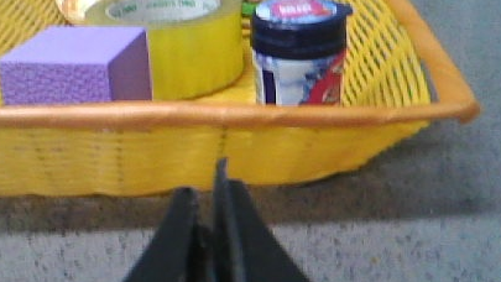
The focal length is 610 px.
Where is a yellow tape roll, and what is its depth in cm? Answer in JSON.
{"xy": [172, 38], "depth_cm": 38.1}
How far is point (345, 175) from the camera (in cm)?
31.9
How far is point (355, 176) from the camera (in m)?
0.317
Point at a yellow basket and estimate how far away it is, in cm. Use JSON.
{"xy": [142, 141], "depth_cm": 26.2}
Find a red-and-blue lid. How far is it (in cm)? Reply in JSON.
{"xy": [301, 47], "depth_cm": 28.2}
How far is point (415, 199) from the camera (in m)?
0.295
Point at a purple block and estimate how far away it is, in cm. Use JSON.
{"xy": [73, 67], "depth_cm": 29.3}
